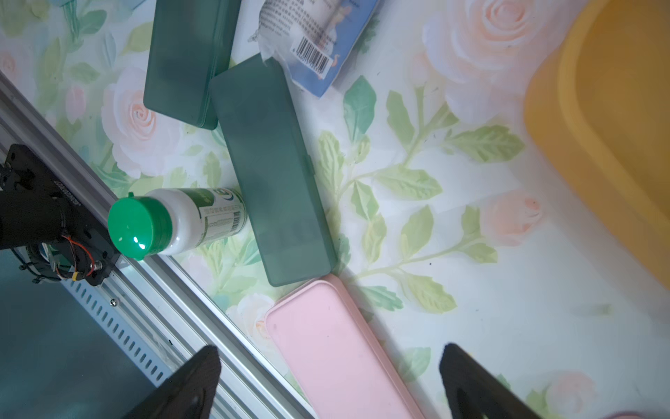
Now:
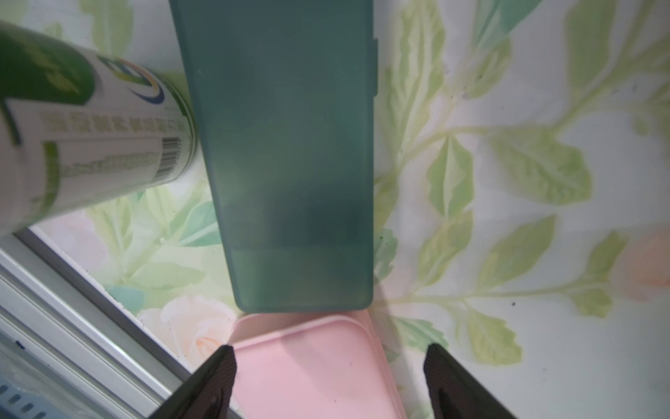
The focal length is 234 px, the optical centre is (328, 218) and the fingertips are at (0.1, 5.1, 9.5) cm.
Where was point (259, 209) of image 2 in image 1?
[273, 233]
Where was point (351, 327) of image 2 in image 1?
[326, 286]
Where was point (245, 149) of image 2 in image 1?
[264, 208]
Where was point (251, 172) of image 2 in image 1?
[267, 217]
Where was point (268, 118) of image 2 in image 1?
[271, 194]
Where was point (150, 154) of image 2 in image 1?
[230, 218]
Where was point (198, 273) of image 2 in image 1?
[253, 279]
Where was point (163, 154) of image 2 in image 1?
[234, 218]
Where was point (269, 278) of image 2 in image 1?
[282, 266]
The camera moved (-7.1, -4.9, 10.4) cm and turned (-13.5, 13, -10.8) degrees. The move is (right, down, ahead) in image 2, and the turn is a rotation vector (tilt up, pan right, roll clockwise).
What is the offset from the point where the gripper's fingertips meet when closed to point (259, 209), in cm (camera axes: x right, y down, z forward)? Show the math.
Match in image 1: (273, 233)
Lens distortion: small
With the camera's turn undone = (273, 233) rotated by (13.5, -13, 10.8) degrees = (215, 159)
Shift in y = 159 − 209 = -50 px
Pixels from centre = 159 − 218 = -59 px
Depth = (focal length × move down − pixels from centre × move ahead) ÷ shift = (234 × (-4.9) − (-59) × 10.4) ÷ (-50) = (-1146.6 − (-613.6)) ÷ (-50) = -533 ÷ (-50) = 10.7 cm
Right of the camera = (x − centre x) × depth ÷ focal length = (259 − 328) × 10.7 ÷ 234 = -3.2 cm
Down from the camera = (y − centre y) × depth ÷ focal length = (209 − 218) × 10.7 ÷ 234 = -0.4 cm
Offset = (right, down, depth) − fingertips = (-3.2, -0.4, 10.7) − (0.1, 5.1, 9.5) = (-3.3, -5.5, 1.2) cm
Between the fingers? no
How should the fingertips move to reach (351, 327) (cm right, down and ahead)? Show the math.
Match in image 1: (326, 286)
Lens distortion: small
With the camera's turn undone = (326, 286) rotated by (13.5, -13, 10.8) degrees = (265, 224)
Shift in y = 224 − 327 = -103 px
Pixels from centre = 224 − 218 = 6 px
Depth = (focal length × move down − pixels from centre × move ahead) ÷ shift = (234 × (-4.9) − 6 × 10.4) ÷ (-103) = (-1146.6 − 62.4) ÷ (-103) = -1209 ÷ (-103) = 11.7 cm
Right of the camera ≈ 1.2 cm
Down from the camera ≈ 5.1 cm
Offset = (right, down, depth) − fingertips = (1.2, 5.1, 11.7) − (0.1, 5.1, 9.5) = (1.1, 0.0, 2.2) cm
Between the fingers? no
